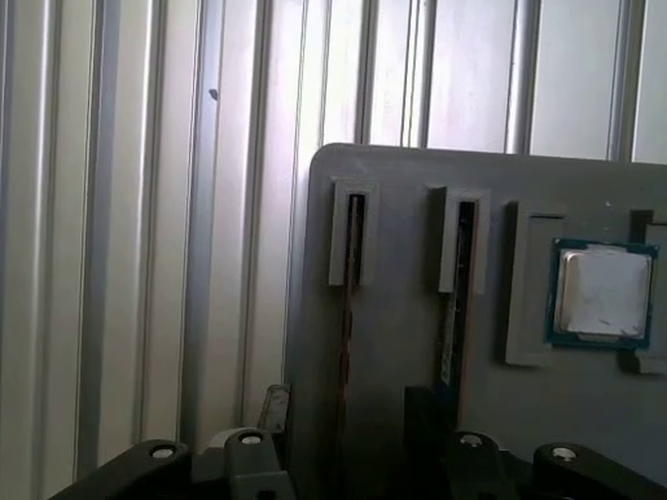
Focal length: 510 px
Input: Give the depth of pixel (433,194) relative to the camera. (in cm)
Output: 18.6 cm or so.
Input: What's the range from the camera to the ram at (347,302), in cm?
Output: Looks like 18.5 cm.
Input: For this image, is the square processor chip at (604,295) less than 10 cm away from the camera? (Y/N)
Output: N
